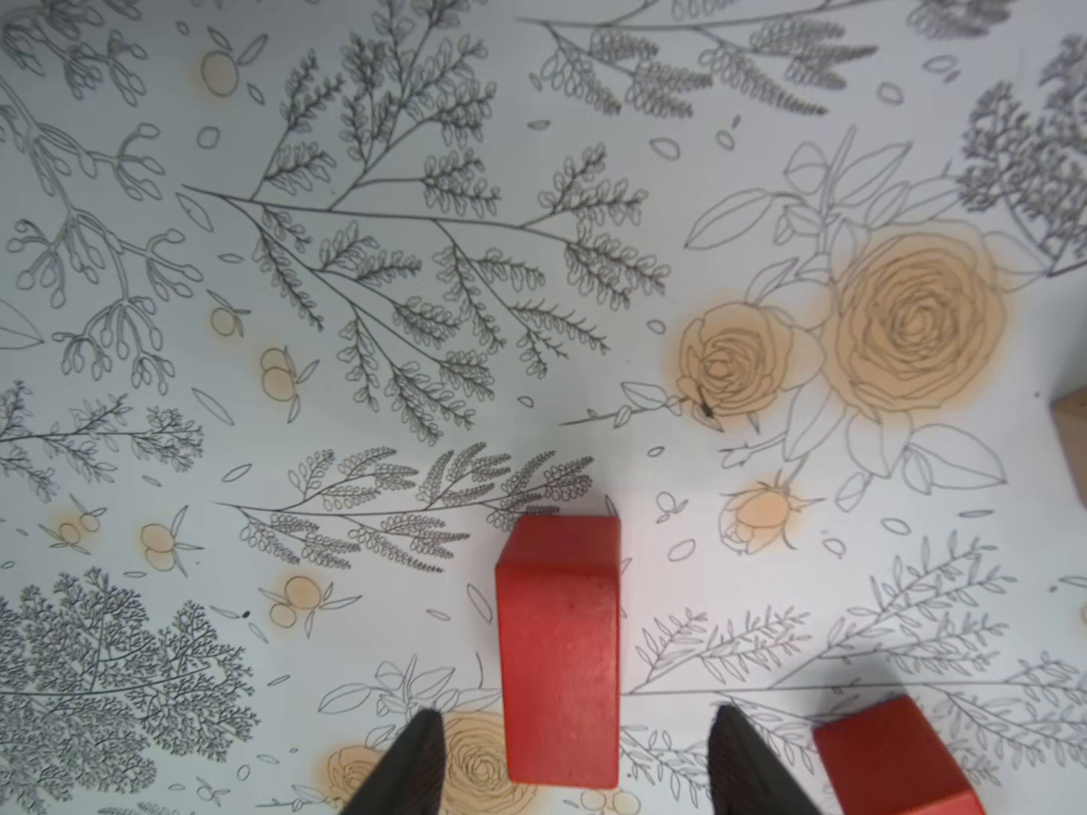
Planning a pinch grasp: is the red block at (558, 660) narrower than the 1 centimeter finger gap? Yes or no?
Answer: No
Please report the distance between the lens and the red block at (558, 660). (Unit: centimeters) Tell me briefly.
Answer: The range from the camera to the red block at (558, 660) is 11.8 centimeters.
